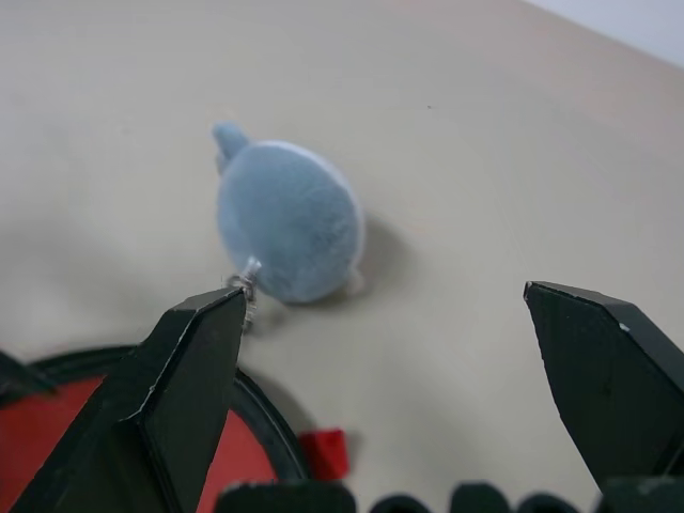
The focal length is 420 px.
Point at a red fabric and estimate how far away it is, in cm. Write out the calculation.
Position in the image: (324, 448)
Opposite edges: (307, 458), (346, 452)
Span in the image = √((346 − 307)² + (458 − 452)²) = 39 px
True span ≈ 1.7 cm
Depth = focal length × true span ÷ span in the image = 420 × 1.7 ÷ 39 = 18.3 cm
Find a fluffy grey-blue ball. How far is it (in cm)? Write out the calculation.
Position in the image: (291, 214)
Opposite edges: (287, 143), (294, 301)
Span in the image = √((294 − 287)² + (301 − 143)²) = 158 px
True span ≈ 7.7 cm
Depth = focal length × true span ÷ span in the image = 420 × 7.7 ÷ 158 = 20.5 cm
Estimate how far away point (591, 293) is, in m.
0.086
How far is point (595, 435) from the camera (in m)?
0.075
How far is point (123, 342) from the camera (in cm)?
20.1
